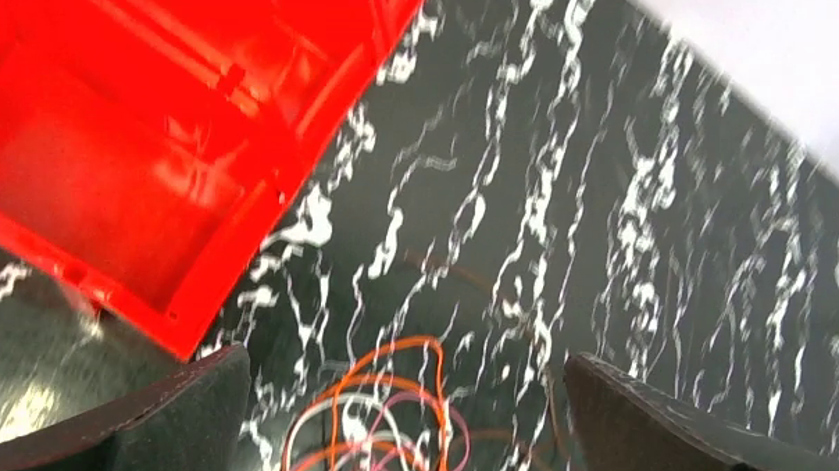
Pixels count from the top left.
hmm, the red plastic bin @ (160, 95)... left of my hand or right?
Pretty sure it's left.
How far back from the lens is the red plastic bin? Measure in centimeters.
28.2 cm from the camera.
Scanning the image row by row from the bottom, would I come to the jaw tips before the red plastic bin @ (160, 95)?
Yes.
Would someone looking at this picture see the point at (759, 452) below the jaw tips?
Yes.
